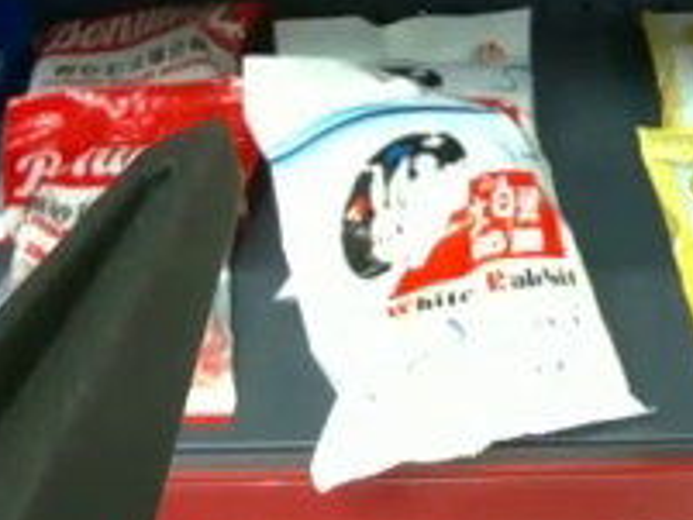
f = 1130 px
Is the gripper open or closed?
Can't tell, only one finger is visible

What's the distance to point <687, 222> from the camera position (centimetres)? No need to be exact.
Around 49 cm

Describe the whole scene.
Packaged goods sit on a dark shelf with a red front edge. A white White Rabbit bag is in the middle with another pale bag behind it, red and white packets are on the left, and yellow packaging shows at the right edge. A dark gripper finger reaches in from the lower left, covering part of the red packets.

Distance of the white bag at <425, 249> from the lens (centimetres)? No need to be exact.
Around 47 cm

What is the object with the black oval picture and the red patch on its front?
A bag of White Rabbit candy

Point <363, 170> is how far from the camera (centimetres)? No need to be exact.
Around 48 cm

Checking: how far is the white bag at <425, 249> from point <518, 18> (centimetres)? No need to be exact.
Around 19 cm

